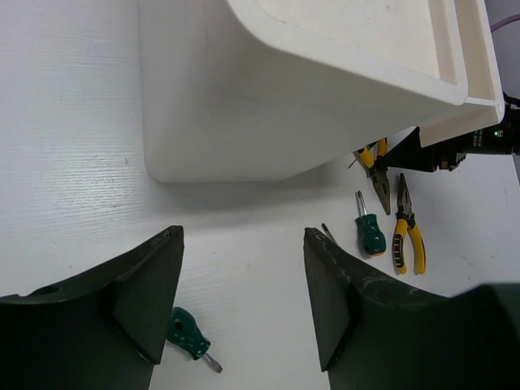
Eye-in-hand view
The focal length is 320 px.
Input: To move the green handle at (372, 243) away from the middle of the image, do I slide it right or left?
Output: right
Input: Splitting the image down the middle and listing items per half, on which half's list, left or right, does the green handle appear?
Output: right
